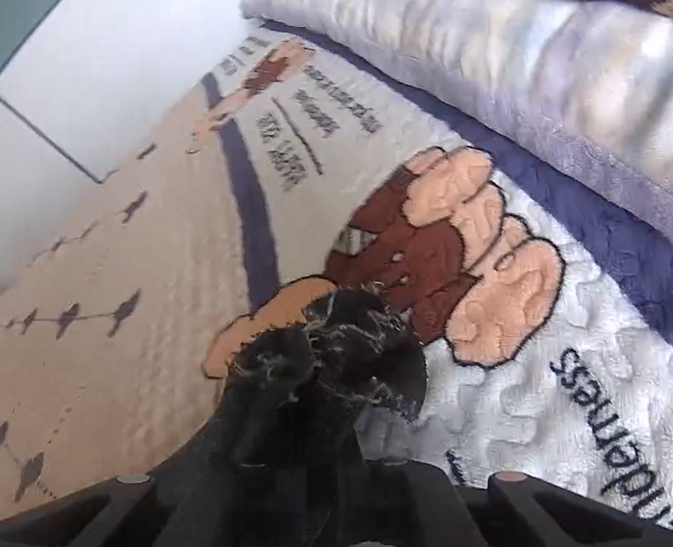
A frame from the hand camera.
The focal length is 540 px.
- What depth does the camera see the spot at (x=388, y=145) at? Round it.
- Approximately 39cm
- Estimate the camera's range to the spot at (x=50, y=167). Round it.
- Approximately 162cm
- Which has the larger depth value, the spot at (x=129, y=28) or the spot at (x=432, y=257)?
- The spot at (x=129, y=28)
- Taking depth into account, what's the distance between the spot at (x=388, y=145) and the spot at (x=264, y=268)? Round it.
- Approximately 13cm
